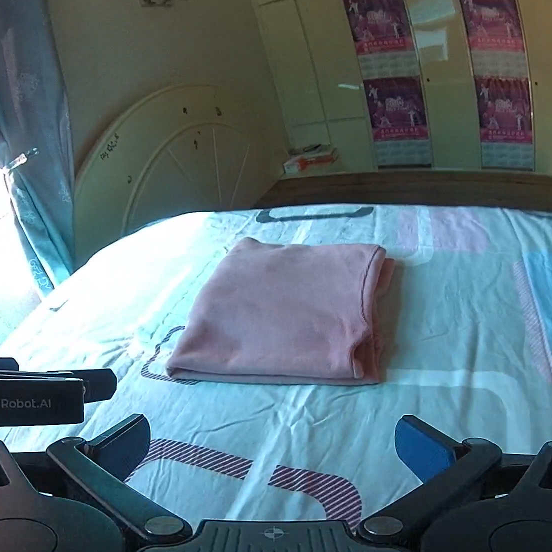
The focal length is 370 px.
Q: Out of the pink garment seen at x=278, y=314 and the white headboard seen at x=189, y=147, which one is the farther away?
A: the white headboard
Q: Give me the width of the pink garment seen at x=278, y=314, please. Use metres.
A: ~0.234 m
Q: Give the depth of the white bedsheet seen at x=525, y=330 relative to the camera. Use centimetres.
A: ~37.1 cm
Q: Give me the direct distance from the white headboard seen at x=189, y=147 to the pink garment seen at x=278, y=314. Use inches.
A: ~50.5 in
